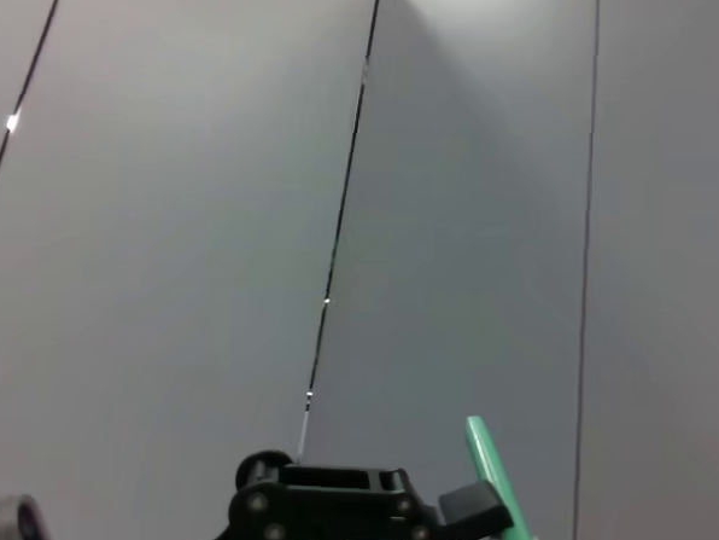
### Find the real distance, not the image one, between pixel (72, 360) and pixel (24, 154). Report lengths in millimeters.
221

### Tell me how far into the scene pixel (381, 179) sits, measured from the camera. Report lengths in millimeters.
948

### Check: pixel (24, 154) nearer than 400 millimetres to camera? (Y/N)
N

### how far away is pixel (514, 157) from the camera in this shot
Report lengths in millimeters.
747

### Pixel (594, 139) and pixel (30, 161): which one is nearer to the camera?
pixel (594, 139)

